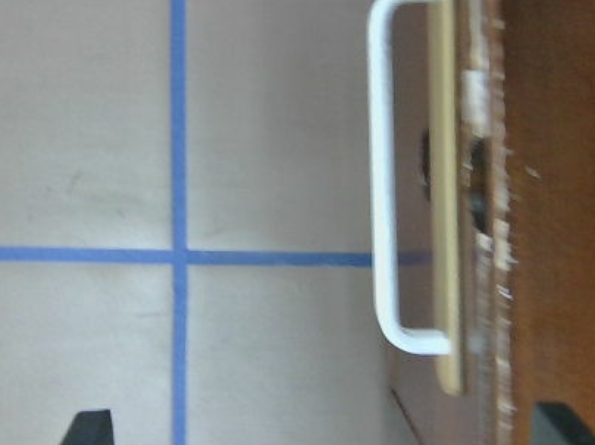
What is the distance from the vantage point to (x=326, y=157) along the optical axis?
1.516 feet

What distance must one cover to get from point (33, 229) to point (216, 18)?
0.618 feet

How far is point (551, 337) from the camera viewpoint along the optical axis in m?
0.267

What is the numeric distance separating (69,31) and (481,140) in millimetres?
292

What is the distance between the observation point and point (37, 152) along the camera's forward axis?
0.445m

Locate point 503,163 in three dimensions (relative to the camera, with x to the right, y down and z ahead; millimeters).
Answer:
(76, -22, 254)

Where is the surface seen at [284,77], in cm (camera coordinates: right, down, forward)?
(-0.9, -9.7, 45.1)

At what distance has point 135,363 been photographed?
0.474m

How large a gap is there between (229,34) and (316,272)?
0.172 metres

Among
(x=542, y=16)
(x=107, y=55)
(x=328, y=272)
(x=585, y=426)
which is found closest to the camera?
(x=585, y=426)

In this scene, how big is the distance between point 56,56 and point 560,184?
0.326m

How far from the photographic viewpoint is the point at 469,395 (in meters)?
0.296

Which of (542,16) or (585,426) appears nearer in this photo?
(585,426)

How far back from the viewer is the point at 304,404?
1.604 ft

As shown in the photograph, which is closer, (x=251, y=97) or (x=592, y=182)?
(x=592, y=182)

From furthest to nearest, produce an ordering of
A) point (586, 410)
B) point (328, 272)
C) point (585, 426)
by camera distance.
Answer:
point (328, 272) → point (586, 410) → point (585, 426)

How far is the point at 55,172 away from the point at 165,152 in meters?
0.075

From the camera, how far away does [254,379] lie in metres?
0.483

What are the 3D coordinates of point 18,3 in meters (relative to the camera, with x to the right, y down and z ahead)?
(-0.182, -0.143, 0.429)

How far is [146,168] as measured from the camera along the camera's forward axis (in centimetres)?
45.3

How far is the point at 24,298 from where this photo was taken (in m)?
0.460

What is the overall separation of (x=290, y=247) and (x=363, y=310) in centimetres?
6.8

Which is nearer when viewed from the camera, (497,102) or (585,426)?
(585,426)
